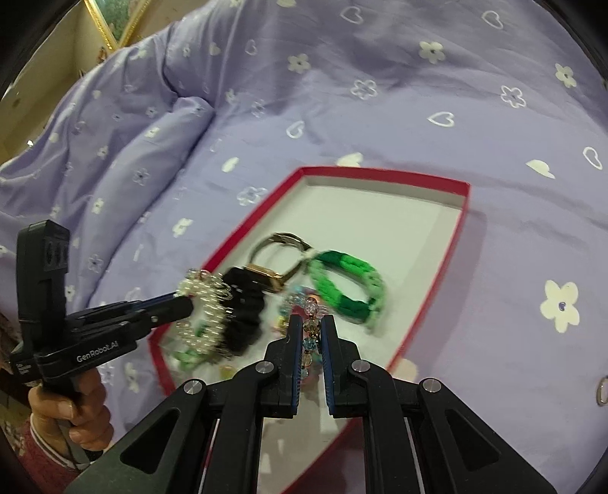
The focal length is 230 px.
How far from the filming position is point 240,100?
0.443 meters

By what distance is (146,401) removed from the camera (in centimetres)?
17.5

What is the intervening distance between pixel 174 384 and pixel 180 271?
6.31 inches

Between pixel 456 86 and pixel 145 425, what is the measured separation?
43.9cm

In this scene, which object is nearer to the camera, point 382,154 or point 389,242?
point 389,242

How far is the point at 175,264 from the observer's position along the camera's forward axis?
0.983 feet

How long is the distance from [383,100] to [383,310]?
12.35 inches

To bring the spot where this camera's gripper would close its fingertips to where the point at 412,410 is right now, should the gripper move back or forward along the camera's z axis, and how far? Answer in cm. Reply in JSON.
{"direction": "back", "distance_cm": 7.0}

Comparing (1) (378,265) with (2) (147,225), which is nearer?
(1) (378,265)

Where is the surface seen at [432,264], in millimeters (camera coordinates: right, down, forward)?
(93, 2, 159)

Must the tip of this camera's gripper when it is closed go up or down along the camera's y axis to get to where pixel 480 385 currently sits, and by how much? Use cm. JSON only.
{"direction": "down", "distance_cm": 3.8}

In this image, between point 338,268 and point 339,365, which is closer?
point 339,365

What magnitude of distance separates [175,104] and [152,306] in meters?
0.733

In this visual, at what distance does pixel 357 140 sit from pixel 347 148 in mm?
20

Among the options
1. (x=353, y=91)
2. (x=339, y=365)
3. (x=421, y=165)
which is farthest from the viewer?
(x=353, y=91)

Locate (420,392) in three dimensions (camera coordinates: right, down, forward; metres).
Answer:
(0.036, 0.043, 0.061)

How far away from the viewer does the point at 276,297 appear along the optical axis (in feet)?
0.665

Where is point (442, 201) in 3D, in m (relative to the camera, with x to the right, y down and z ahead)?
(0.123, -0.055, 0.186)

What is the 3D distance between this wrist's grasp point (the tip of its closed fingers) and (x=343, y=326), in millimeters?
40

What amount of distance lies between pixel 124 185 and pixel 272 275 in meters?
0.524

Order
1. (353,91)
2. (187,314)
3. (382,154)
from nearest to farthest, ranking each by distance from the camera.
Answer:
(187,314) < (382,154) < (353,91)

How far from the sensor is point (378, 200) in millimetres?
225

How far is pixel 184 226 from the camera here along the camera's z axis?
1.149ft

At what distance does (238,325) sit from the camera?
176 mm

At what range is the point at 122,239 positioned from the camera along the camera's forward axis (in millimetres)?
447

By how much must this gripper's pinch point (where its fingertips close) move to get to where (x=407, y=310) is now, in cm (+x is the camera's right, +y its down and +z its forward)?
(6.6, -0.3, 1.7)

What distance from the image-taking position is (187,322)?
0.183 m
